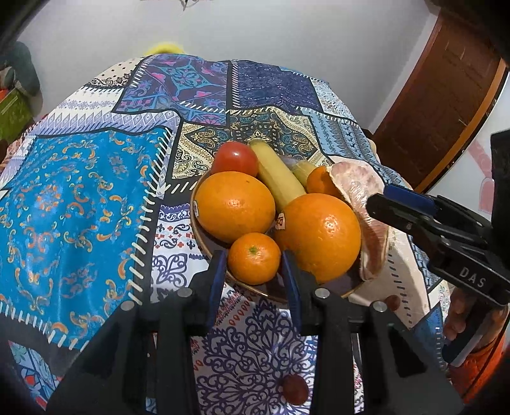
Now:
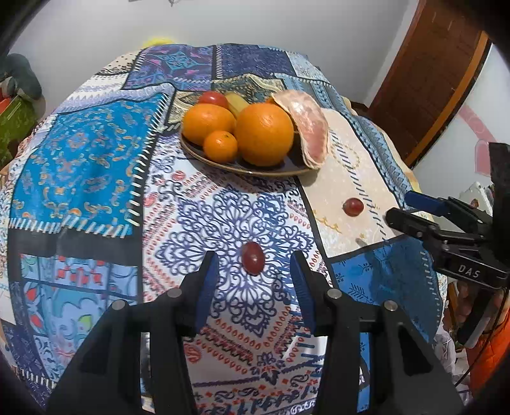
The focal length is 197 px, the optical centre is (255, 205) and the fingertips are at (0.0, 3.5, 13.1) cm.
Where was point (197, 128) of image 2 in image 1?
[222, 225]
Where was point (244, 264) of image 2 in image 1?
[287, 397]
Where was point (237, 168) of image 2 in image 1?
[274, 294]
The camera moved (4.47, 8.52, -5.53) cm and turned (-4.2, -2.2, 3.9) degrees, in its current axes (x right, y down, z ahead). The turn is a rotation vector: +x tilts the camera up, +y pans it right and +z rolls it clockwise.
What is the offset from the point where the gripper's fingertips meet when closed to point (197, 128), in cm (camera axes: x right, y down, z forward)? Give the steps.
In image 1: (222, 225)
Lens distortion: too large to triangulate
Depth: about 18.9 cm
Right of the camera: about -6.2 cm
Down from the camera: about -8.1 cm
Offset = (right, down, depth) - fingertips = (-6.2, -8.1, 18.9) - (0.0, 3.5, 13.1) = (-6.2, -11.6, 5.8) cm
Would the fingertips close on that exact spot? no
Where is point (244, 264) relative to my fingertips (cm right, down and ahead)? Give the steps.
In image 1: (287, 397)
Lens distortion: too large to triangulate
Depth: about 15.3 cm
Right of the camera = (x - centre x) * depth / focal length = (244 - 255) * 15.3 / 197 = -0.9 cm
Down from the camera = (y - centre y) * depth / focal length = (264 - 205) * 15.3 / 197 = 4.6 cm
Offset = (right, down, depth) - fingertips = (-0.9, 4.6, 15.3) - (0.0, 3.5, 13.1) = (-0.9, 1.1, 2.2) cm
Would the fingertips close on that exact spot? no
